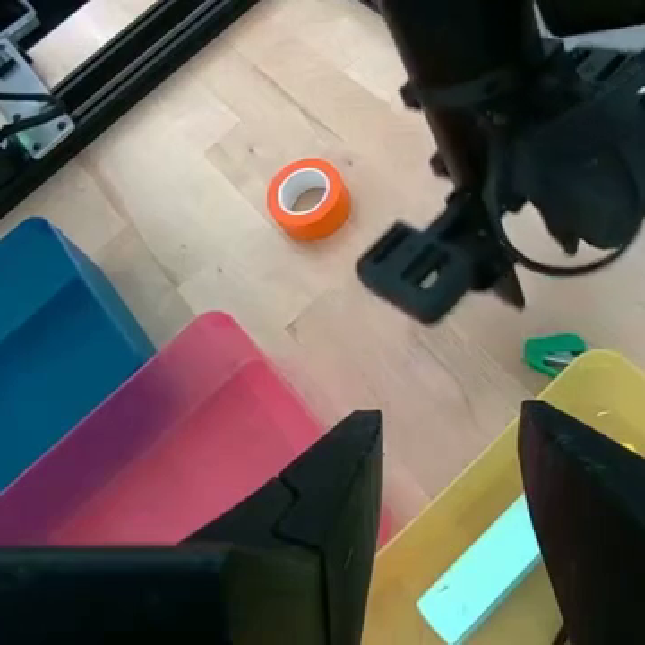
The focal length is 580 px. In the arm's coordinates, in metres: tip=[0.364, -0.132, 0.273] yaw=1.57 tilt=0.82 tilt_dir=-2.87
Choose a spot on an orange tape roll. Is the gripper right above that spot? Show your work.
Orange tape roll: at (312, 223)
Spot straight below the gripper: (538, 538)
Gap right in the image ~ -0.144 m
Gap up in the image ~ 0.227 m
Image right, in the arm's axes = (cos(yaw), sin(yaw)) = (cos(1.57), sin(1.57)) = (0.001, 1.000)
Image up, in the arm's axes = (-sin(yaw), cos(yaw)) = (-1.000, 0.001)
Move = gap right * image right + gap up * image up = -0.144 * (0.001, 1.000) + 0.227 * (-1.000, 0.001) = (-0.227, -0.144) m
New position = tip + move = (0.364, -0.132) + (-0.227, -0.144) = (0.137, -0.276) m
Length of the move = sqrt((-0.227)**2 + (-0.144)**2) = 0.269 m
Lined up (within 0.02 m)? 0.269 >= 0.02, so no
